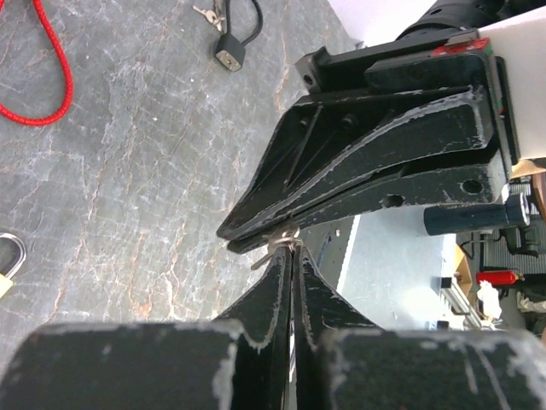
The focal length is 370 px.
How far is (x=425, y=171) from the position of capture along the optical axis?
0.147 metres

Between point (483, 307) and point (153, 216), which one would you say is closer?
point (153, 216)

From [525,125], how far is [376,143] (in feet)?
0.204

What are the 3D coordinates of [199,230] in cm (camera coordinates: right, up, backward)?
(-7.6, -2.6, -38.9)

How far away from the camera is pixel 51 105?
0.305 metres

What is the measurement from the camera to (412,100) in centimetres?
14.3

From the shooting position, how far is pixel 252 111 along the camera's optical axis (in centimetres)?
47.7

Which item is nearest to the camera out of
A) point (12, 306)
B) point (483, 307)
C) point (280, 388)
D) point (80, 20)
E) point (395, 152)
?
point (280, 388)

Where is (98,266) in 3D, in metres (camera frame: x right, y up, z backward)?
(-0.143, -0.051, -0.311)

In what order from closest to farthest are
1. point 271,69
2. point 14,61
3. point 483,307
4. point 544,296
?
point 14,61
point 271,69
point 483,307
point 544,296

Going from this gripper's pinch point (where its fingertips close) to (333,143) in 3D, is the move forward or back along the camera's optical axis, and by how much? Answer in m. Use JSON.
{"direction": "forward", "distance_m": 0.028}

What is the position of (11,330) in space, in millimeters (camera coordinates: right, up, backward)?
(-179, -87, -263)

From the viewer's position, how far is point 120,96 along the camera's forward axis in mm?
349

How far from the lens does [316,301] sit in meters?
0.087

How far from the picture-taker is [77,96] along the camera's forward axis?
1.050ft

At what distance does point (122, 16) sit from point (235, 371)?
0.408 metres

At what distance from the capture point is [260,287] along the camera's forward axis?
3.88 inches

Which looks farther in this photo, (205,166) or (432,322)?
(432,322)

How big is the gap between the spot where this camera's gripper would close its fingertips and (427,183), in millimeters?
63

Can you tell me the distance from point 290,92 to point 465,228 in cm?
52.1

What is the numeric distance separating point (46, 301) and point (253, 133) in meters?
0.288

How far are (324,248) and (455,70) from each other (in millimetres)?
426

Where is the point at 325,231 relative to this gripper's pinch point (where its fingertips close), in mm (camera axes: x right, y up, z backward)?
(71, -21, -399)

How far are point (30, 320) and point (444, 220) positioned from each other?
78.8 centimetres

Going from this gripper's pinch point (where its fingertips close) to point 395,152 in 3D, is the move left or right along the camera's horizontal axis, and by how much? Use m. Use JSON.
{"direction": "right", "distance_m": 0.041}

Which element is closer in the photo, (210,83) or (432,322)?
(210,83)

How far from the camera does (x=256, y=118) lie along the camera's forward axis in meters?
0.481
